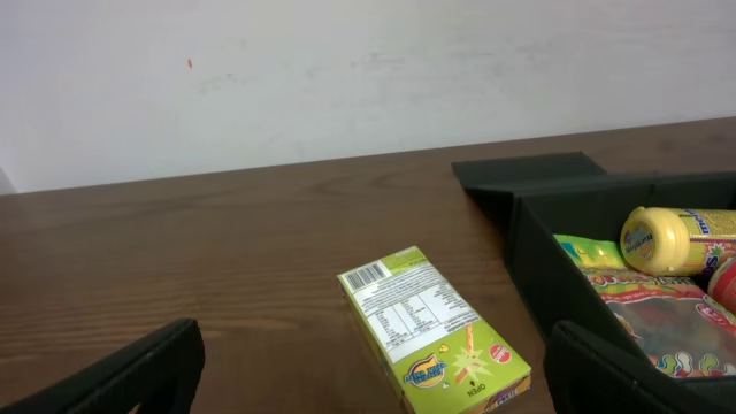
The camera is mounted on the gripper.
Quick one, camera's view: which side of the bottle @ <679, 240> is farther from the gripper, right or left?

Right

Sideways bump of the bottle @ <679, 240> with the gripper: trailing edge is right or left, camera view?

Left

